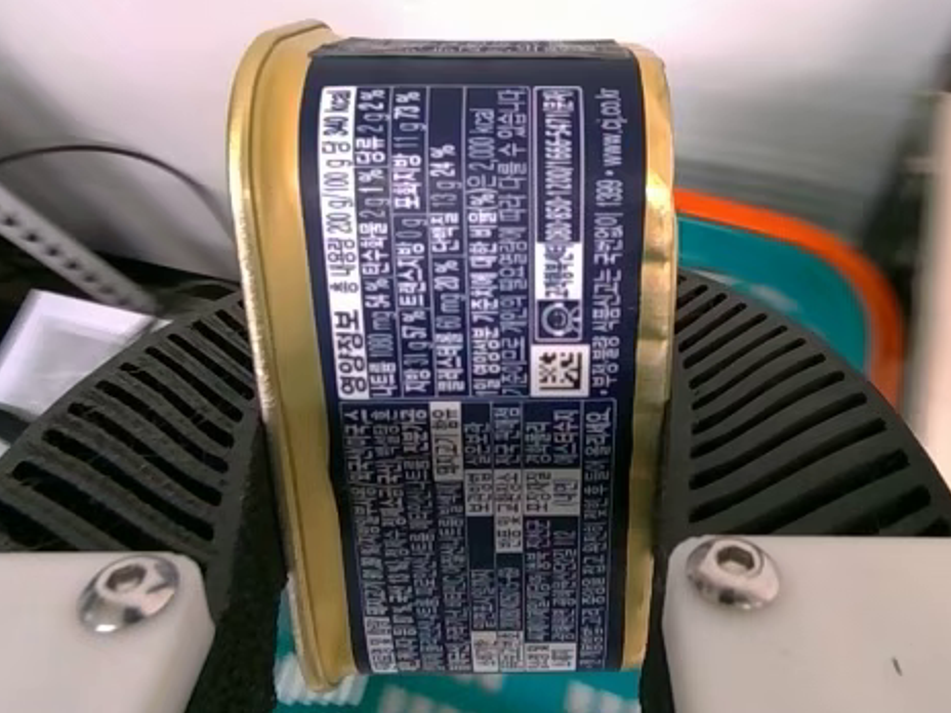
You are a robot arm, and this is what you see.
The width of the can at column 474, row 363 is 0.048 meters.
